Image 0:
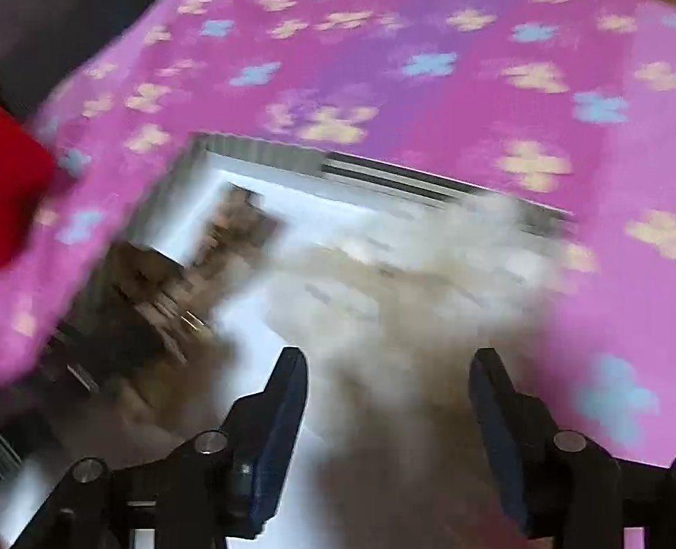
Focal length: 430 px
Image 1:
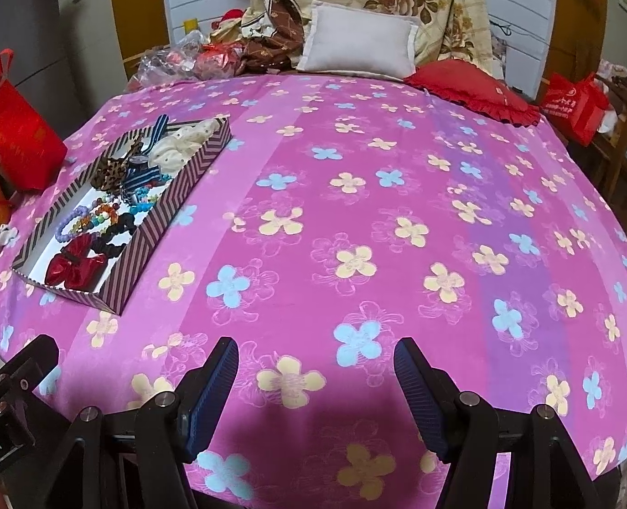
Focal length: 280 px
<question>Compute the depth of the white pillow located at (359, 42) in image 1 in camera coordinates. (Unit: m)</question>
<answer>0.769 metres.</answer>
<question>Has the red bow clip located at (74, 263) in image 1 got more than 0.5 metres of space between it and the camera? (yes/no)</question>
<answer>No.</answer>
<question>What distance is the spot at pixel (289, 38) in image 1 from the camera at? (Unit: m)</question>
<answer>0.800 metres.</answer>
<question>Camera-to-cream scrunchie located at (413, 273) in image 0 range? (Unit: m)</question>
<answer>0.196 metres.</answer>
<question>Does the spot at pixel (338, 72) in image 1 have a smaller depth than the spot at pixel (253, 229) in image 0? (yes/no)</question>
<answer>No.</answer>
